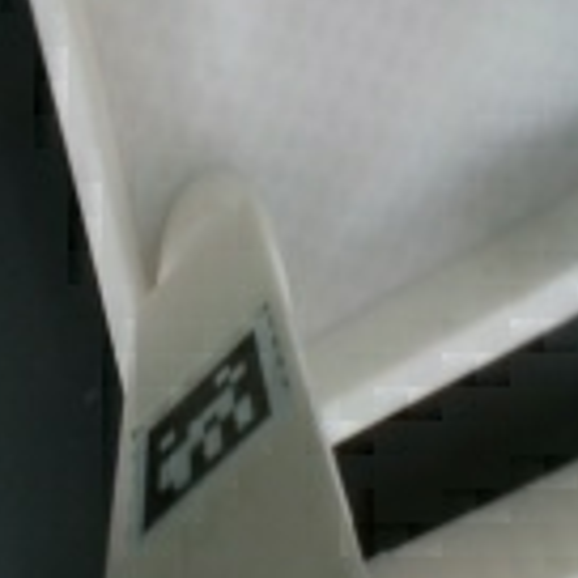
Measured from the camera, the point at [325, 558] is 7.2 cm away.
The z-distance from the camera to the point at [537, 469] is 21.3 cm.
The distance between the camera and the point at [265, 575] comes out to 7.5 cm.
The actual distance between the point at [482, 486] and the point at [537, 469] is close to 1.7 cm.
